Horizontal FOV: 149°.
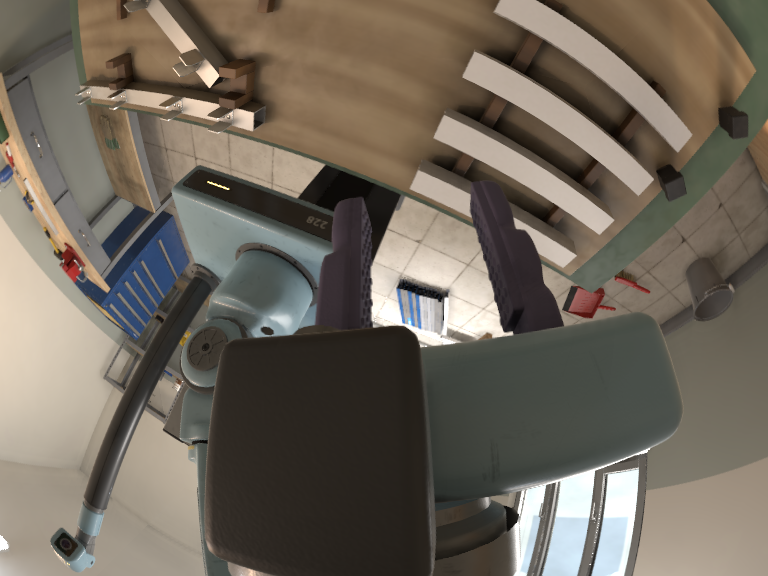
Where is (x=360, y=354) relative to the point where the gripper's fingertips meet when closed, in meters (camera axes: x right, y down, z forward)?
(0.003, 0.039, -0.078)

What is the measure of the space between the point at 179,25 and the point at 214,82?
0.304ft

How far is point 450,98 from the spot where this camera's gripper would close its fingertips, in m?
0.201

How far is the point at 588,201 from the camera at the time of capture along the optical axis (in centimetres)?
23.0

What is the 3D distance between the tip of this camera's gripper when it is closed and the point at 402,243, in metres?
1.523

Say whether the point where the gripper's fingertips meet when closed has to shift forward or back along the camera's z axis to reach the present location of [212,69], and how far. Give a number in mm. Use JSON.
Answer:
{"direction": "forward", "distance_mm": 110}

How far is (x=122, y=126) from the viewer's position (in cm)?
104.6

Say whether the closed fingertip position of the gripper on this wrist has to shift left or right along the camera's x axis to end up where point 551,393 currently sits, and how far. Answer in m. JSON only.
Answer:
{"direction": "right", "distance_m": 0.038}

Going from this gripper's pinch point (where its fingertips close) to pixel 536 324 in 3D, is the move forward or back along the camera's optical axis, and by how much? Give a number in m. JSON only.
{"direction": "back", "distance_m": 0.046}

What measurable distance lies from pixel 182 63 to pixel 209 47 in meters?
0.036

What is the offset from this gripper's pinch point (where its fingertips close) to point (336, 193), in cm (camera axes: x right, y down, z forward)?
(-14.3, -26.6, 77.4)

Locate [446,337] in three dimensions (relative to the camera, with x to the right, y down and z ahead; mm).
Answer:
(456, 361, 2105)

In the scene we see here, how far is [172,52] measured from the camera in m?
0.224

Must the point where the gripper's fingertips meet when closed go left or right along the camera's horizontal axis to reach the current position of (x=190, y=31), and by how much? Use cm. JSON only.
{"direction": "left", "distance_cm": 21.1}

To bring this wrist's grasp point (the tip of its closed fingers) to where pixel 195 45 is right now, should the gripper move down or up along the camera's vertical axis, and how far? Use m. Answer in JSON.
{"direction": "up", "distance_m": 0.236}

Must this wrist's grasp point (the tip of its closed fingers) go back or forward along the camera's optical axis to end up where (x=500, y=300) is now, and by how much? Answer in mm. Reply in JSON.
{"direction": "back", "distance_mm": 31}

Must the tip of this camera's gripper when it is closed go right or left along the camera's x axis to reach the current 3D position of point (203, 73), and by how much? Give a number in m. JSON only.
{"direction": "left", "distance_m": 0.199}

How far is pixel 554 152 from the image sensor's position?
0.239 metres

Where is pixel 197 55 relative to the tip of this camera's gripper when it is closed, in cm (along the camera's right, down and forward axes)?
(-19.7, -22.3, 9.1)

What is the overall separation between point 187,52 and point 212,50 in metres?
0.033
